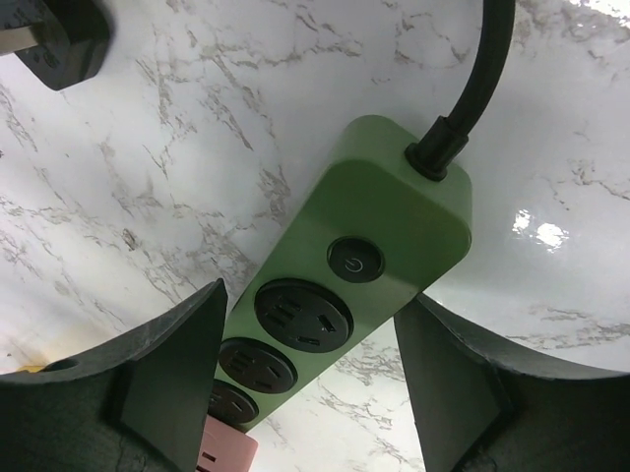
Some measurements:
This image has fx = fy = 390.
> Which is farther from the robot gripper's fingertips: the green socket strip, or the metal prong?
The metal prong
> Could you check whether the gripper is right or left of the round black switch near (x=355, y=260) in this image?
Left
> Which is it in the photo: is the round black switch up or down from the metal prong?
Down
